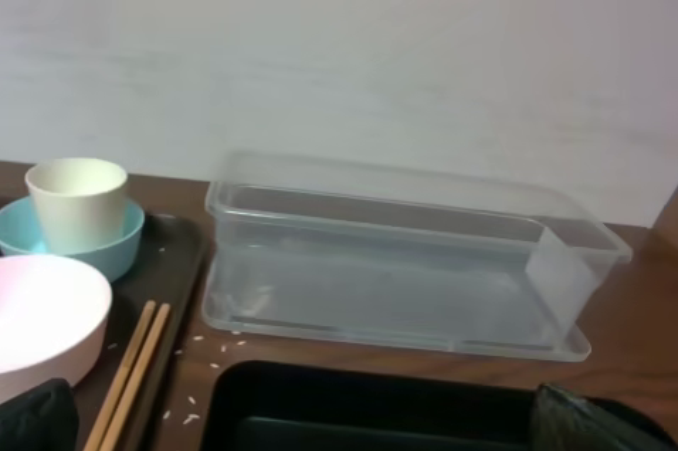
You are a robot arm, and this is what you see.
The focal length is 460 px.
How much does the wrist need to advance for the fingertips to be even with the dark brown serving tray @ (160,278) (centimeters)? 28.7 cm.
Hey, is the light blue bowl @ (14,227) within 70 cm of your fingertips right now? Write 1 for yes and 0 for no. 1
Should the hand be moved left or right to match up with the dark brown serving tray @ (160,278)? Left.
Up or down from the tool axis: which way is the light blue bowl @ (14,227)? Down.
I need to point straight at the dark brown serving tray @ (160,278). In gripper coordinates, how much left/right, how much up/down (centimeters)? Left: 12.1 cm and down: 11.8 cm.
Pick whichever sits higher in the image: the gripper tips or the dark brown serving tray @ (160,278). The dark brown serving tray @ (160,278).
